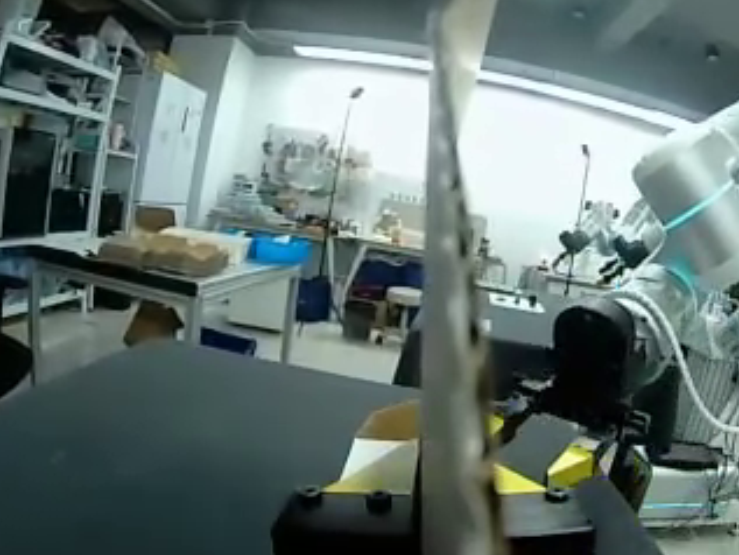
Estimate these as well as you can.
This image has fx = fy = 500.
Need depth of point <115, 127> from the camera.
10.4 feet

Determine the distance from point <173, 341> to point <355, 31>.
13.8 feet

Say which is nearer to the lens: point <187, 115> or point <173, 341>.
point <173, 341>

